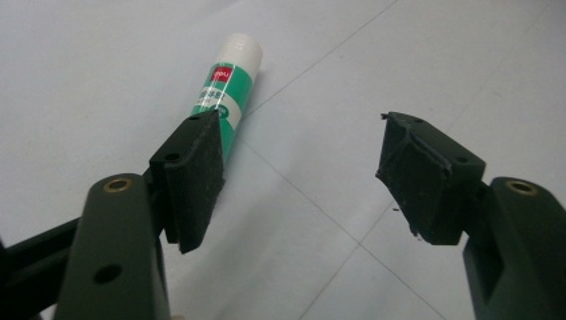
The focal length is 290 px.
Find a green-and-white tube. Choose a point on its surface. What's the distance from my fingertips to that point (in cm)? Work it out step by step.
Where the fingertips would meet: pixel (295, 147), depth ≈ 10.8 cm
Green-and-white tube: pixel (224, 94), depth ≈ 14.7 cm
Ahead = object depth − fingertip depth = 14.7 − 10.8 = 3.9 cm
Right of the fingertips ≈ -3.4 cm
Down from the fingertips ≈ -2.9 cm
Total distance = √(ahead² + right² + down²) = √(3.9² + (-3.4)² + (-2.9)²) = 5.9 cm
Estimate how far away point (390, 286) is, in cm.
13.1
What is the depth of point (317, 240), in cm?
13.9
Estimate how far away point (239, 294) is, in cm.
12.6
